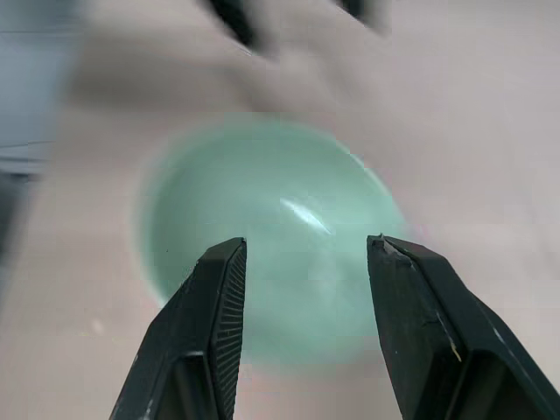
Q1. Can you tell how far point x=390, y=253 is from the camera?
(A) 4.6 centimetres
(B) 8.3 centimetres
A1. (B)

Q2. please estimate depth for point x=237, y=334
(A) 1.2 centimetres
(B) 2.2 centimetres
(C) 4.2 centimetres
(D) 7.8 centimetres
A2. (D)

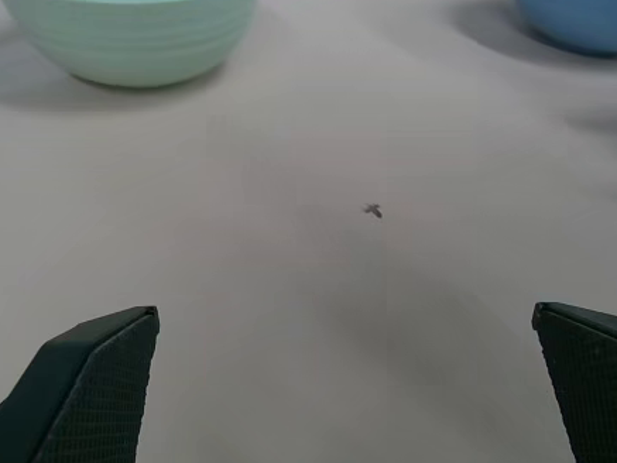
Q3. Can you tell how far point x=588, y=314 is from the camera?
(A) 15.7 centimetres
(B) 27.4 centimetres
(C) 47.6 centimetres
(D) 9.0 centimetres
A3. (D)

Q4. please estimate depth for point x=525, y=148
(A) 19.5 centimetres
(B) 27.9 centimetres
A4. (B)

